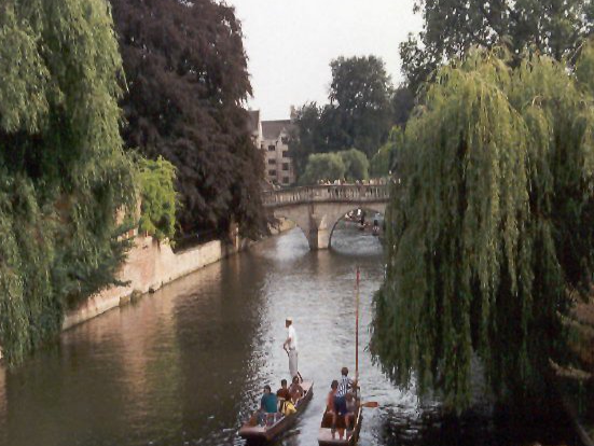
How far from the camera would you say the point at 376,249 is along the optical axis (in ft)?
152

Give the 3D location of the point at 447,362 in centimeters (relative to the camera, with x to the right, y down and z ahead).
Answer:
(222, 205, 1275)

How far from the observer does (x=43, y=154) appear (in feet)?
49.2

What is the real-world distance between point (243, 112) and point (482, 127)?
92.5 ft

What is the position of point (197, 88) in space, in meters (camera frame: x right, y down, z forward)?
(-4.17, -5.65, 35.99)

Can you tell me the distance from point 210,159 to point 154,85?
400cm

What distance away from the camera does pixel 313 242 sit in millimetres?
45783

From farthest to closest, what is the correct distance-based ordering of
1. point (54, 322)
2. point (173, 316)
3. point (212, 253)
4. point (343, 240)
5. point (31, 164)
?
point (343, 240)
point (212, 253)
point (173, 316)
point (54, 322)
point (31, 164)

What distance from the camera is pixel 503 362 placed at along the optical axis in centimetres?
1296

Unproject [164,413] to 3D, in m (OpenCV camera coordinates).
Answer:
(-2.39, 3.43, 15.58)

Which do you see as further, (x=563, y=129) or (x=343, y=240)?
(x=343, y=240)

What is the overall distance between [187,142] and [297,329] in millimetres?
13142

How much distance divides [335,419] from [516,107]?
5566 mm

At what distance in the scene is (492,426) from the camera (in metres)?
14.1

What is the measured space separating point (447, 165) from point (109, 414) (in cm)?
766

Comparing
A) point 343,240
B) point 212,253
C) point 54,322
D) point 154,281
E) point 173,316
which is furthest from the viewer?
point 343,240

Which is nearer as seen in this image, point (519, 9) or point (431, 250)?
point (431, 250)

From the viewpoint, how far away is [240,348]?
69.2ft

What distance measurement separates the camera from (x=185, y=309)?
2719 centimetres

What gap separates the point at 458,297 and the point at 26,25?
7958 mm

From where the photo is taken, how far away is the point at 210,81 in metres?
37.9

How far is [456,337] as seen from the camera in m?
12.7
